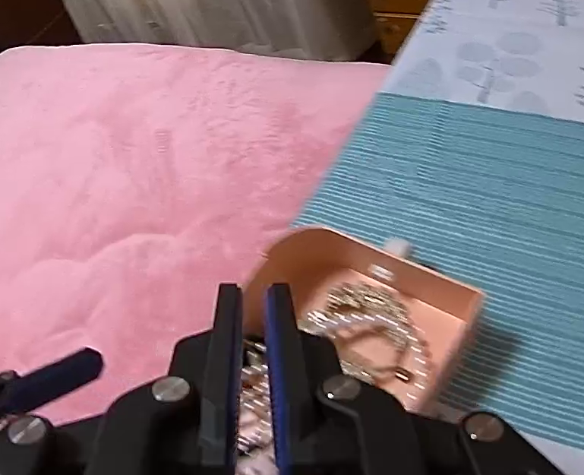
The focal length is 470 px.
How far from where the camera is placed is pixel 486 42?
38.9 centimetres

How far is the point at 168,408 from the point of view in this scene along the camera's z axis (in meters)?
0.077

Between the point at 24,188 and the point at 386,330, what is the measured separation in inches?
31.26

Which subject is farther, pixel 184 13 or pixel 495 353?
pixel 184 13

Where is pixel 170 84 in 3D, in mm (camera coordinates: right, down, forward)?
(-219, -274, 787)

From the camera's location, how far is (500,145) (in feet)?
1.060

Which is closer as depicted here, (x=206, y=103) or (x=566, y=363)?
(x=566, y=363)

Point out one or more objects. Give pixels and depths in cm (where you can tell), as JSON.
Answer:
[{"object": "teal mat", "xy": [478, 185], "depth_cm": 31.4}, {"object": "tray", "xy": [455, 321]}]

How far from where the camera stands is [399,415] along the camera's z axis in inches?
3.03

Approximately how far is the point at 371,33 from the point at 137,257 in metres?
1.111

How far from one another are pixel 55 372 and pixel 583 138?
0.373 metres

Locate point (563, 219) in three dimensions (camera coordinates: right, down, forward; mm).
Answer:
(182, -6, 272)

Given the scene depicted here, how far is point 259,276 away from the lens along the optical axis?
288mm

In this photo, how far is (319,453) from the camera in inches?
2.95

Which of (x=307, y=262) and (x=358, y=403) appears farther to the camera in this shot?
(x=307, y=262)

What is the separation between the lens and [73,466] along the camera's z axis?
0.065 metres

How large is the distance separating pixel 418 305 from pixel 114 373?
1.204ft

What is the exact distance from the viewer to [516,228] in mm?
284
